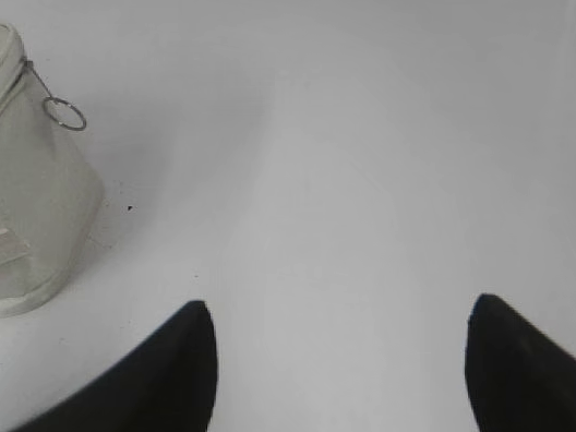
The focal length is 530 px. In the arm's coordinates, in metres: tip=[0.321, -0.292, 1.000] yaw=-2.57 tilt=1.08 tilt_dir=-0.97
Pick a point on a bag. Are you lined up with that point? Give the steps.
Bag: at (36, 196)
Where the gripper would land if lowered straight down: below the image
Gap right in the image ≈ -0.190 m
Gap up in the image ≈ 0.164 m
Image right, in the arm's axes = (cos(yaw), sin(yaw)) = (cos(-2.57), sin(-2.57)) = (-0.841, -0.541)
Image up, in the arm's axes = (-sin(yaw), cos(yaw)) = (0.541, -0.841)
Move = gap right × image right + gap up × image up = -0.190 × (-0.841, -0.541) + 0.164 × (0.541, -0.841) = (0.249, -0.035) m
Goal = tip + move = (0.321, -0.292) + (0.249, -0.035) = (0.570, -0.327) m
Length of the move = √(0.249² + (-0.035)²) = 0.251 m
Lined up (within 0.02 m)? 0.251 ≥ 0.02, so no
